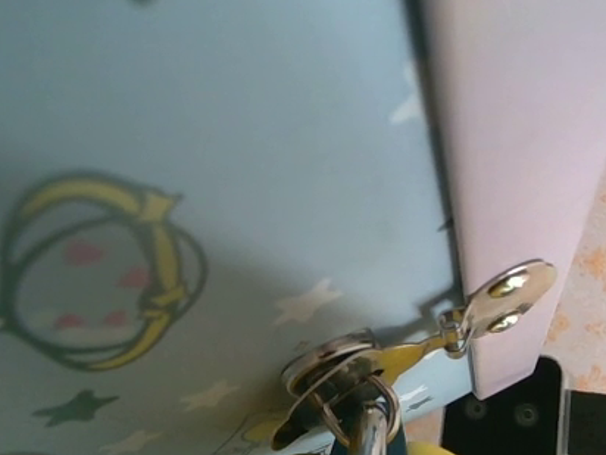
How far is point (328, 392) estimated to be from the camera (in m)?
0.073

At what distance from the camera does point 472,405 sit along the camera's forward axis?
0.657ft

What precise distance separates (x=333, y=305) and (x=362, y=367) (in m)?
0.014

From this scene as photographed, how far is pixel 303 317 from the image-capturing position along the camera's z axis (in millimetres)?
65

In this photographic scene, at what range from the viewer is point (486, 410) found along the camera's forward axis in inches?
7.79

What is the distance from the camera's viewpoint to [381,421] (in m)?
0.069

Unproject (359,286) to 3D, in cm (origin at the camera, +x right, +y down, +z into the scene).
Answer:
(0.6, 0.7, 6.4)

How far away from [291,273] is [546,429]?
0.167 m

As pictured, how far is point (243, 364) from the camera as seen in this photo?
69 mm

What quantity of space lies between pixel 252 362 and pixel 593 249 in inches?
25.06

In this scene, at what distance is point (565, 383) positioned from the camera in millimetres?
191

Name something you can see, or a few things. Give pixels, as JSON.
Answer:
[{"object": "ring", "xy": [384, 390]}, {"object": "metal clasp", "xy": [497, 301]}]

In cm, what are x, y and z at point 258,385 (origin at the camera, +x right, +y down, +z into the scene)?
(-0.6, 2.1, 7.5)

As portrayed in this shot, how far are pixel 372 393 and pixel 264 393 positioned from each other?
1.5 centimetres

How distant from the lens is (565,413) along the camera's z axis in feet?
0.620
